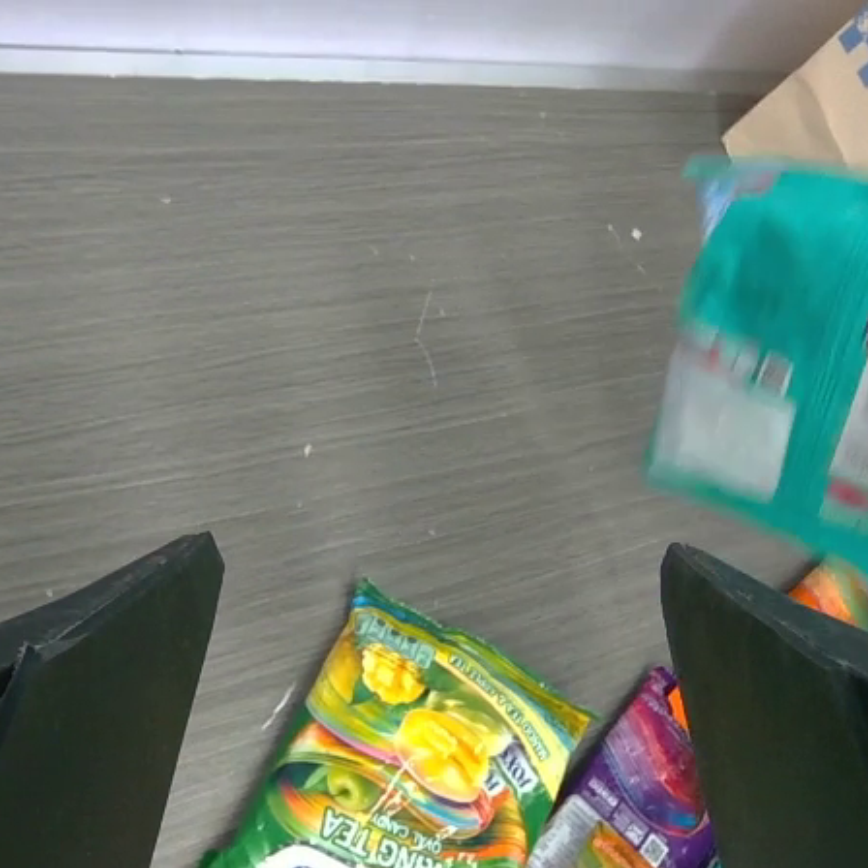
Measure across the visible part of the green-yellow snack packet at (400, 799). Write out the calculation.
Physical size ≈ 12.4 cm
Endpoints: (285, 740), (524, 864)
Apparent size = sqrt((524 - 285)^2 + (864 - 740)^2) = 269 px
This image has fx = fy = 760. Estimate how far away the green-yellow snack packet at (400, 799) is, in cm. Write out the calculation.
Distance = focal length * physical size / apparent size = 760 * 12.4 / 269 = 35.0 cm
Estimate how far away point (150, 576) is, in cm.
11.8
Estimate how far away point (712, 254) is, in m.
0.276
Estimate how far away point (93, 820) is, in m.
0.098
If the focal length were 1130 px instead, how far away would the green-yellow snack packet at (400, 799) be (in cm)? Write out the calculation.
Distance = focal length * physical size / apparent size = 1130 * 12.4 / 269 = 52.1 cm
